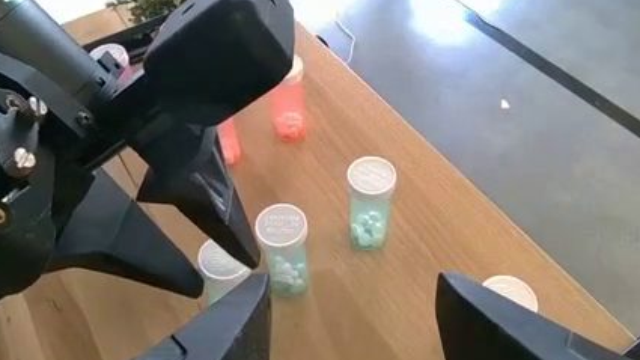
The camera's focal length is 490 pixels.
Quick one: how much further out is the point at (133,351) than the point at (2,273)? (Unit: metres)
about 0.27 m

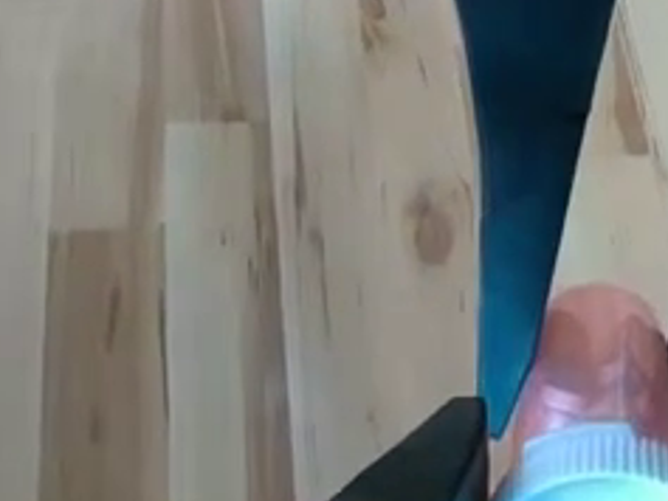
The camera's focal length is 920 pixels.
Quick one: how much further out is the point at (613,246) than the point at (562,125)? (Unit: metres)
about 0.27 m

